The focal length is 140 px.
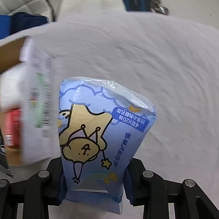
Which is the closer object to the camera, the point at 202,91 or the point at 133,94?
the point at 133,94

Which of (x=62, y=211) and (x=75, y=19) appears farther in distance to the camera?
(x=75, y=19)

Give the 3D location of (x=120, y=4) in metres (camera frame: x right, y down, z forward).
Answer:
(0.082, -0.617, 0.679)

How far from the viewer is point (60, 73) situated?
1.090ft

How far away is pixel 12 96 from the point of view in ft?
0.915

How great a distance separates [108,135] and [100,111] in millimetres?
16

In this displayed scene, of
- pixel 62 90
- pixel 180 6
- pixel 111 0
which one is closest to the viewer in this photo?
pixel 62 90

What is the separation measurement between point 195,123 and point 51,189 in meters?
0.317

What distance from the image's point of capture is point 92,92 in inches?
3.06

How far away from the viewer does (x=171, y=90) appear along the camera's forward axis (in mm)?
300

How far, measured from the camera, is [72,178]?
3.44 inches

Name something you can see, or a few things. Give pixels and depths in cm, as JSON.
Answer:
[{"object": "white-draped desk", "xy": [178, 82], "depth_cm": 30.0}]

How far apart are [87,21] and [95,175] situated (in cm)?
38.3

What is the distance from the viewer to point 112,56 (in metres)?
0.322

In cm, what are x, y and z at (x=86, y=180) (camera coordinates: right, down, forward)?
(-1.5, 4.9, 9.0)

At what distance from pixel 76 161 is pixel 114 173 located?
28 millimetres

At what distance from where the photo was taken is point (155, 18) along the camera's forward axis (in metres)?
0.322

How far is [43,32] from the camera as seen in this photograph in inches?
13.87
